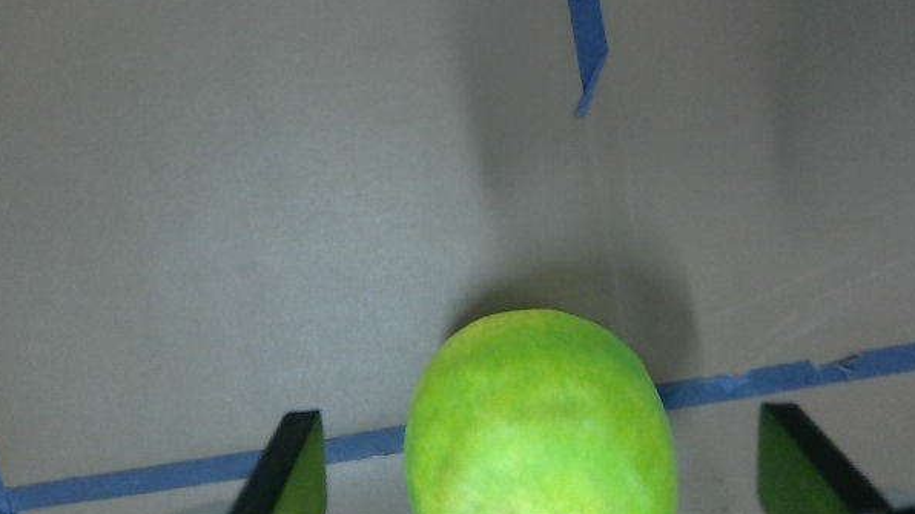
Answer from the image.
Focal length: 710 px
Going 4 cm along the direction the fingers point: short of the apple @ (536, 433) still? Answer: no
